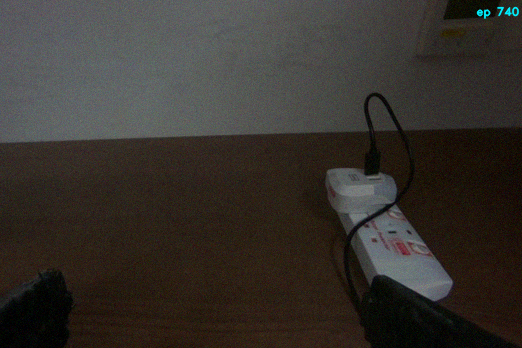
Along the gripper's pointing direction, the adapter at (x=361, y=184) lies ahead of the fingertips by 23.4 cm.
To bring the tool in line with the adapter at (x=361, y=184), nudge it right.
